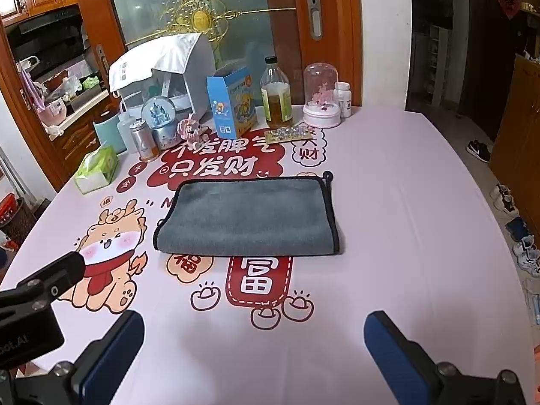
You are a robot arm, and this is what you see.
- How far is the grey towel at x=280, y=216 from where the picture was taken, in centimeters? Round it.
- 43 cm
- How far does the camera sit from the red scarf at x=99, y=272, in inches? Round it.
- 17 in
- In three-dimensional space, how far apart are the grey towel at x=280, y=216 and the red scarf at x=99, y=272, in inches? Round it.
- 14 in
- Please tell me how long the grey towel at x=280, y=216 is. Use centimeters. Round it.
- 30 cm
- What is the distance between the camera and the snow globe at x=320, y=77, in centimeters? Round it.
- 56 cm
